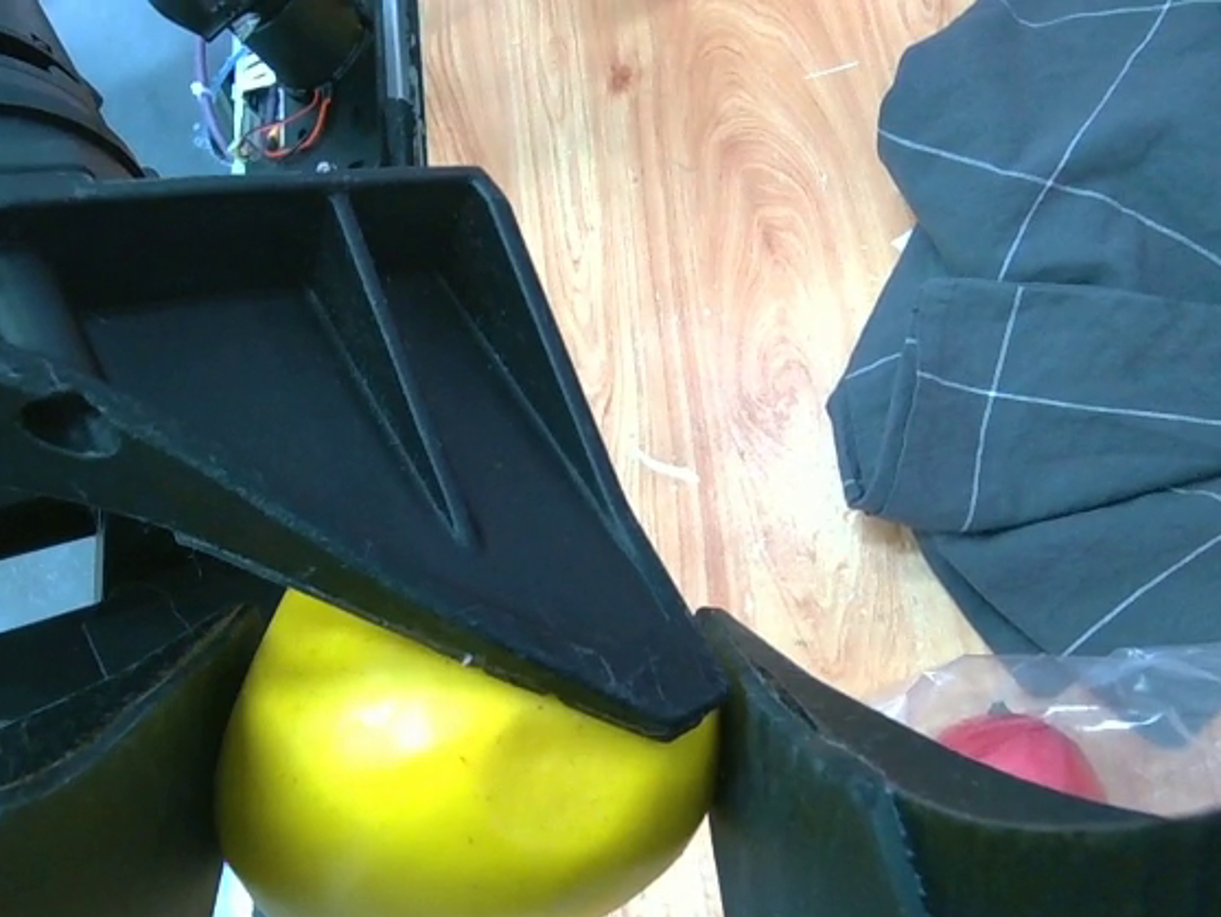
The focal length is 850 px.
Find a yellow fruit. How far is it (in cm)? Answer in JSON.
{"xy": [425, 819], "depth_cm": 10.2}
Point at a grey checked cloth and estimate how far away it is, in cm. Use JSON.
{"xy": [1025, 405], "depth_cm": 30.0}
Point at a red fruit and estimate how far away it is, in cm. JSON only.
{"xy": [1018, 745], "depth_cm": 25.9}
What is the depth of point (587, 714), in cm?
10.5
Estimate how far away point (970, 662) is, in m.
0.303
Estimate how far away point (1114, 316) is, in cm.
28.2
